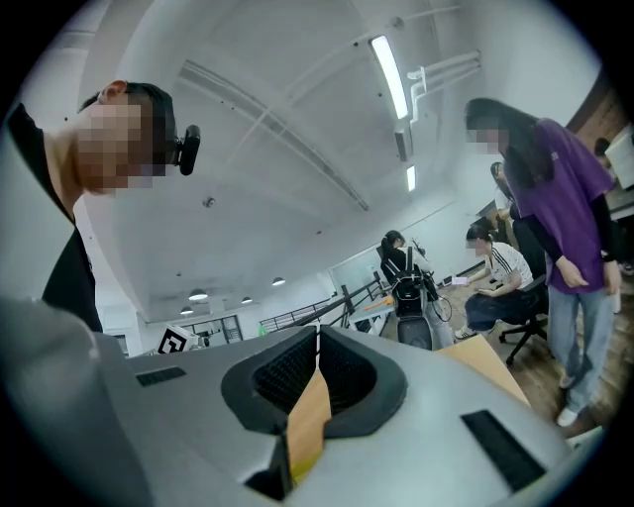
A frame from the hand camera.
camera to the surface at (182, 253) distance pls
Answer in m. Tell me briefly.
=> The depth is 3.54m.
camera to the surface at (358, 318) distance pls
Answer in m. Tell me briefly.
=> The depth is 1.89m.
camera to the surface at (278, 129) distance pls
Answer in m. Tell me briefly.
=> The depth is 1.82m.
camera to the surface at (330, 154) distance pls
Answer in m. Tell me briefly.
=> The depth is 2.61m.
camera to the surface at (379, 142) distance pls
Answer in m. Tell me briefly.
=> The depth is 2.53m.
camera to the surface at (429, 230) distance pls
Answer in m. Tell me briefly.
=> The depth is 4.25m.
